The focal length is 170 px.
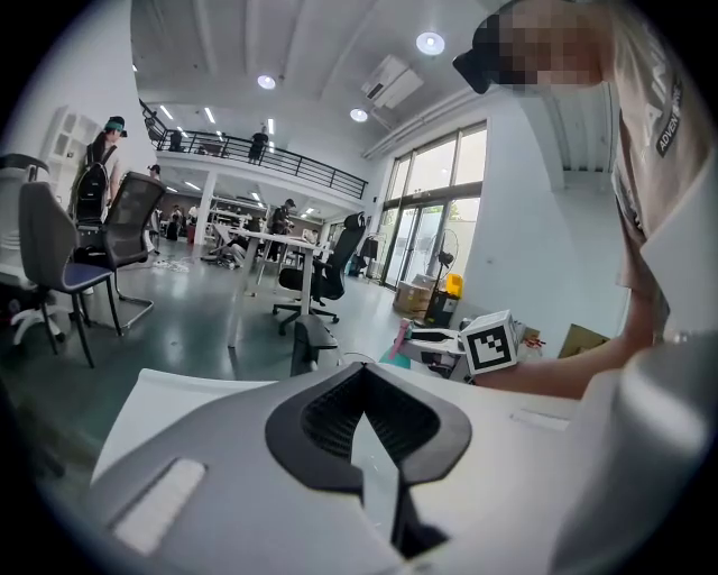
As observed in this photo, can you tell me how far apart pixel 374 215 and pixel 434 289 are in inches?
148.91

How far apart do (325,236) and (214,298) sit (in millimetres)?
7593

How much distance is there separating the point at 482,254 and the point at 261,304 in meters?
3.053

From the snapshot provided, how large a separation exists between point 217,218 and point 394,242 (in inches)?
255.41

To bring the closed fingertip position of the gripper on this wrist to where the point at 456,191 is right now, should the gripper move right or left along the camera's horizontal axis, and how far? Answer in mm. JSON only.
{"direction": "right", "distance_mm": 1935}

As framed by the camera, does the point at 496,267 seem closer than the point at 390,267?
Yes

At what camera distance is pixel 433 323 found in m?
2.475

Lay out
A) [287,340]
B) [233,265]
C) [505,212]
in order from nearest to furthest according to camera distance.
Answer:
[287,340] → [505,212] → [233,265]

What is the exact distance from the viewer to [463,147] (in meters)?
2.869

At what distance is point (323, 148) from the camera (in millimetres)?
4969

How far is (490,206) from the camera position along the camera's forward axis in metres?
2.164

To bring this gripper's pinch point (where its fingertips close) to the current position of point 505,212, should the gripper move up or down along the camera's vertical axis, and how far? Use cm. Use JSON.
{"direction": "up", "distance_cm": 110.7}

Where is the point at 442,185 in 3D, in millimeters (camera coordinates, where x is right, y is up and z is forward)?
(1857, 2271, 3392)

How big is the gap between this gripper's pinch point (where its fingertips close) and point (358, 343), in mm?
1453

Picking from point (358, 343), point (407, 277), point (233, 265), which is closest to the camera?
point (358, 343)

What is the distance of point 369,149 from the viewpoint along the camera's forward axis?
510.8 cm

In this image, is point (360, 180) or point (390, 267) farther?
point (360, 180)

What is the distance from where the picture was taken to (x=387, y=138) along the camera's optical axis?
426.0 cm

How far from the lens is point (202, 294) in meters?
1.411

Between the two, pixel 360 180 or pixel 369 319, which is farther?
pixel 360 180

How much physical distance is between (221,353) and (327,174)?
244.97 inches

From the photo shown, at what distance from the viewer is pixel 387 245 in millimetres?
4899

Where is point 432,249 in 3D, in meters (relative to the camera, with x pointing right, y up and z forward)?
(1.551, 0.760, 3.548)

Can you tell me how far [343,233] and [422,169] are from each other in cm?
397.4

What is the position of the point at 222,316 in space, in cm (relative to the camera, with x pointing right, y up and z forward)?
(-119.1, -27.3, 121.1)

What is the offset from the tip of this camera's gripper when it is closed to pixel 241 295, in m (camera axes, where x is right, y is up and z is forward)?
(-0.716, -0.015, 0.773)

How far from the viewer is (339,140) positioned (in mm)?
5057
